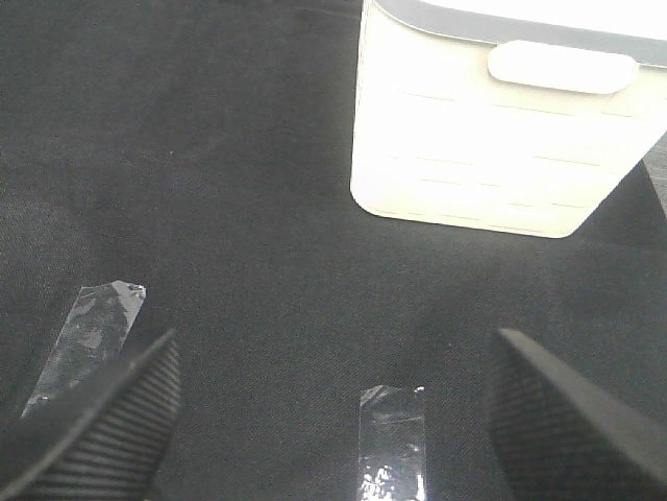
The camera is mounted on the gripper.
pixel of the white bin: <490, 136>
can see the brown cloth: no
